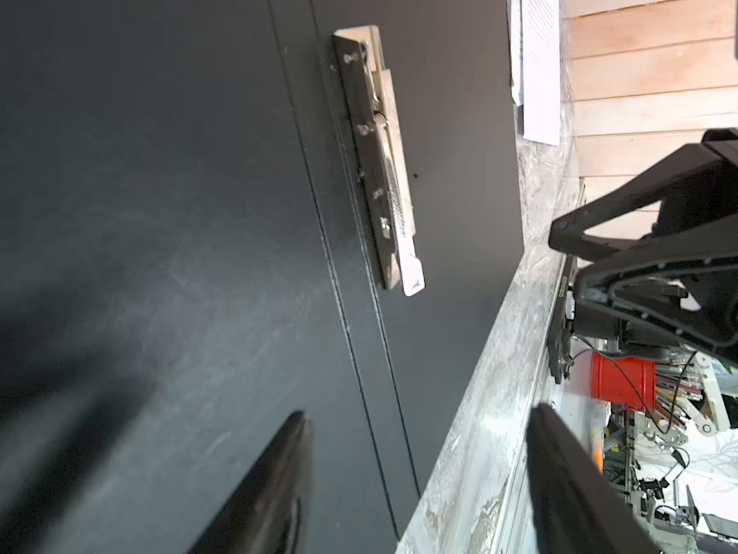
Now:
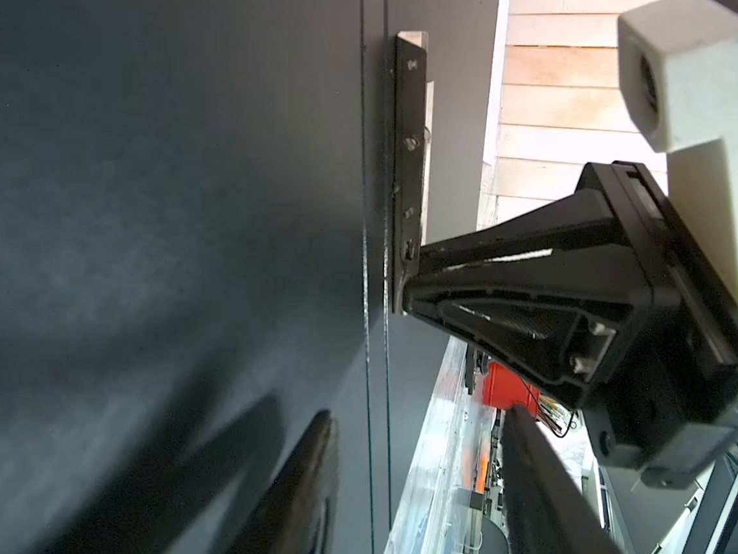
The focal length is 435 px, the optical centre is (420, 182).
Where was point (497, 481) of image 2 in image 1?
[625, 480]
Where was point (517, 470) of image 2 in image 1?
on the gripper
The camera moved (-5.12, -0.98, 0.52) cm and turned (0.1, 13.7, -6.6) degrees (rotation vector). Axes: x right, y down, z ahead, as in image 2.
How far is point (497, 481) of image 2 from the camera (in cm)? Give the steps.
Same point in image 1: (625, 480)
Lens distortion: small, but non-square pixels can throw off triangulation
Depth ≈ 123.9 cm
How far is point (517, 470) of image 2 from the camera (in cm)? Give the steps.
Same point in image 1: it moves with the camera, so can't triangulate
Depth ≈ 7.7 cm
